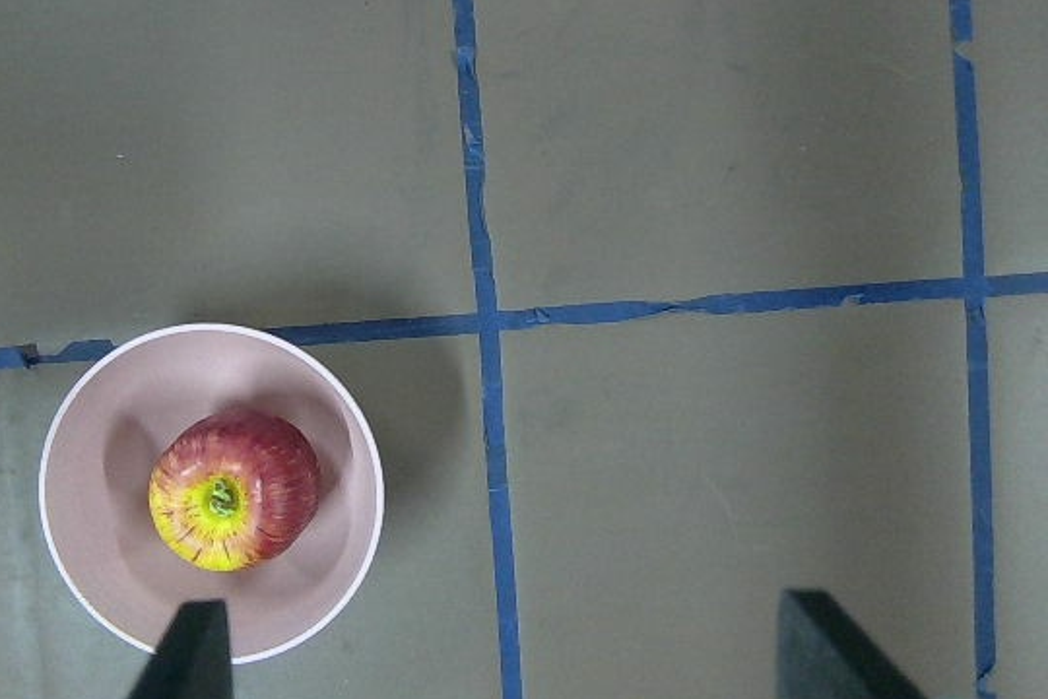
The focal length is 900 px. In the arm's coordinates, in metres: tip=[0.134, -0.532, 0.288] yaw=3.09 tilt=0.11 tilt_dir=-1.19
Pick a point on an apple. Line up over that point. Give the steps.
Apple: at (235, 484)
Going straight down, the gripper lands at: (484, 410)
Gap right in the image ~ -0.109 m
Gap up in the image ~ -0.023 m
Image right, in the arm's axes = (cos(yaw), sin(yaw)) = (cos(3.09), sin(3.09)) = (-0.999, 0.052)
Image up, in the arm's axes = (-sin(yaw), cos(yaw)) = (-0.052, -0.999)
Move = gap right * image right + gap up * image up = -0.109 * (-0.999, 0.052) + (-0.023) * (-0.052, -0.999) = (0.110, 0.017) m
New position = tip + move = (0.134, -0.532) + (0.110, 0.017) = (0.244, -0.515) m
Distance to move = sqrt(0.110**2 + 0.017**2) = 0.111 m
Lined up to begin with (within 0.02 m)? 0.111 >= 0.02, so no
